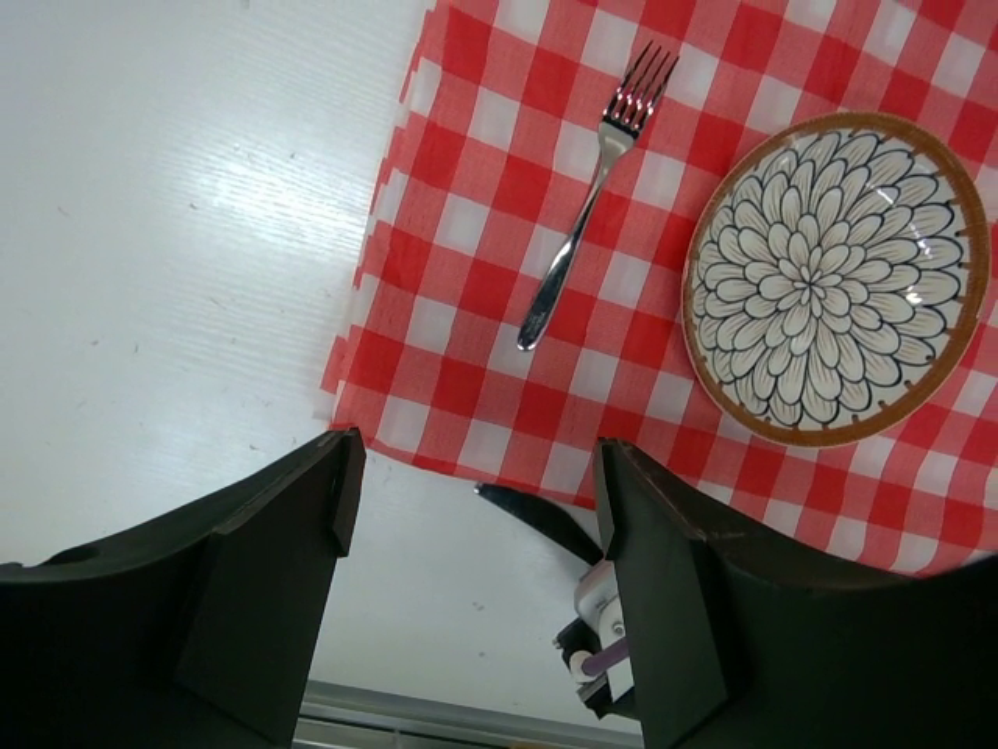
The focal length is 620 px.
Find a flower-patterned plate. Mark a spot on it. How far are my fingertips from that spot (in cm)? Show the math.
Where the fingertips would meet: pixel (474, 448), depth ≈ 14.9 cm
Flower-patterned plate: pixel (836, 273), depth ≈ 40.3 cm
Ahead = object depth - fingertip depth = 40.3 - 14.9 = 25.4 cm
Right of the fingertips ≈ 23.0 cm
Down from the fingertips ≈ -8.7 cm
Straight-line distance = √(ahead² + right² + down²) = √(25.4² + 23.0² + (-8.7)²) = 35.4 cm
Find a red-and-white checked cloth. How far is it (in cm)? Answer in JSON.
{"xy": [490, 159], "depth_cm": 35.9}
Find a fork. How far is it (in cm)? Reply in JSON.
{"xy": [629, 110], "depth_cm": 36.6}
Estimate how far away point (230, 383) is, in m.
0.378
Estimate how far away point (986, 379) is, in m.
0.440
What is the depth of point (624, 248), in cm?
38.5
